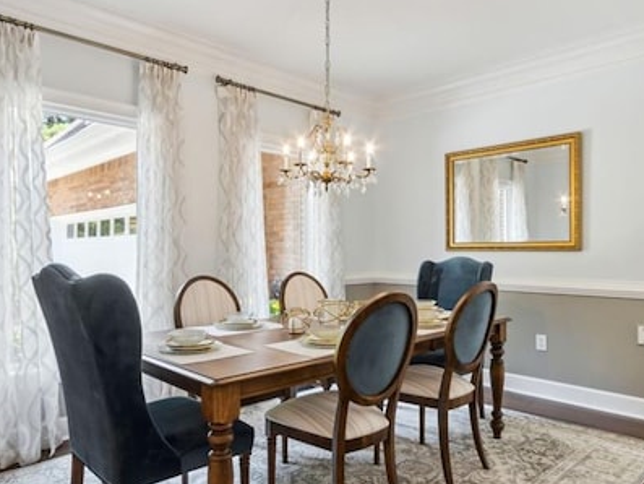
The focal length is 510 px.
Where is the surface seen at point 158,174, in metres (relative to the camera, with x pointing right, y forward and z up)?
(-1.07, 3.35, 0.44)

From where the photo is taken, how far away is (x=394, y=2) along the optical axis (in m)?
3.04

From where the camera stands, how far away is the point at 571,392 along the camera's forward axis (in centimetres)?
368

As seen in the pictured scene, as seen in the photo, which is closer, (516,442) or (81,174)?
(516,442)

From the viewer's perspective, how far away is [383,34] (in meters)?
3.51

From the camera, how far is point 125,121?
11.0ft

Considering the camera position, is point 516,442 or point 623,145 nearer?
point 516,442

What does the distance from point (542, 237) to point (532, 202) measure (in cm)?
29

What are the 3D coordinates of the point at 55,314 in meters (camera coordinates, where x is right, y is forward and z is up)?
(-0.90, 1.70, -0.25)

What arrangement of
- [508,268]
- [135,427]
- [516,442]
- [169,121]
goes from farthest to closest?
[508,268] > [169,121] > [516,442] > [135,427]

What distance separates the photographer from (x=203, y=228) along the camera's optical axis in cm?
367

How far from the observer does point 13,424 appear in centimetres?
270

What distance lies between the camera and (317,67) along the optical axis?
4123 mm

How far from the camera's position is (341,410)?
1.85 metres

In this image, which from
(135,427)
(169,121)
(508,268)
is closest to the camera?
(135,427)

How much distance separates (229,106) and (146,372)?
2326 mm

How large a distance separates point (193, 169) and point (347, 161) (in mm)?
1378

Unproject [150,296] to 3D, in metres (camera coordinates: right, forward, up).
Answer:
(-1.11, 3.27, -0.36)

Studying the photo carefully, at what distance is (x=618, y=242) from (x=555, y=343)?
86 centimetres

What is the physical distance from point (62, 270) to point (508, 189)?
136 inches

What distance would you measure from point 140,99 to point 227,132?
2.16ft

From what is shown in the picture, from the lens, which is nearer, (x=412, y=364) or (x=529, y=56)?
(x=412, y=364)

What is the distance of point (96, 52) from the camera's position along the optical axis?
127 inches
